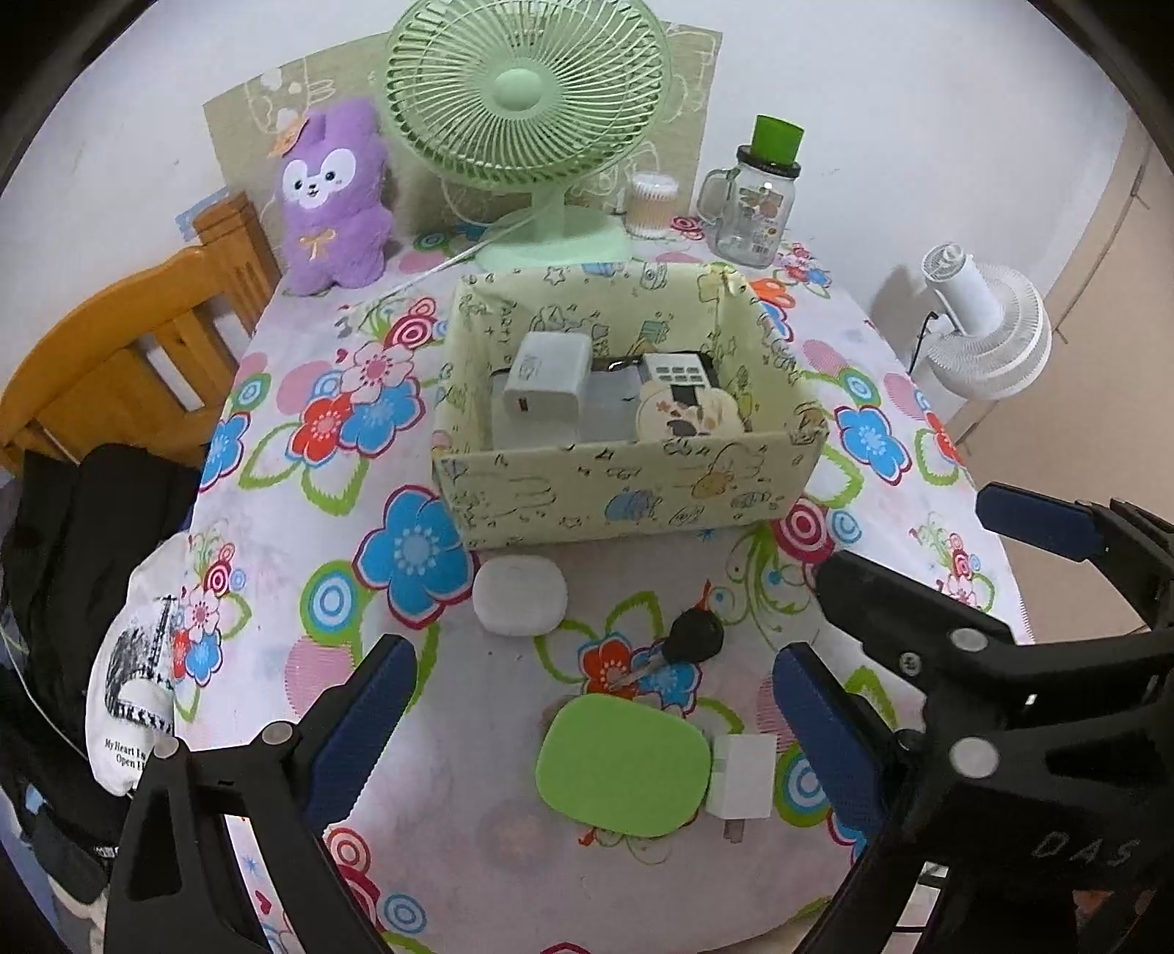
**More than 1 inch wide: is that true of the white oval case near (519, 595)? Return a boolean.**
true

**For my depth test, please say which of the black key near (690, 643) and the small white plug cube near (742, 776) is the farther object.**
black key

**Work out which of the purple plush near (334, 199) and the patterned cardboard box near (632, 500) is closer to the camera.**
patterned cardboard box

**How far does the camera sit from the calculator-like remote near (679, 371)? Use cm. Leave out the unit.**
31.4

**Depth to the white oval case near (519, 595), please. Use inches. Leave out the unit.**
9.6

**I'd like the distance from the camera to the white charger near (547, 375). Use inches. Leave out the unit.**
10.0

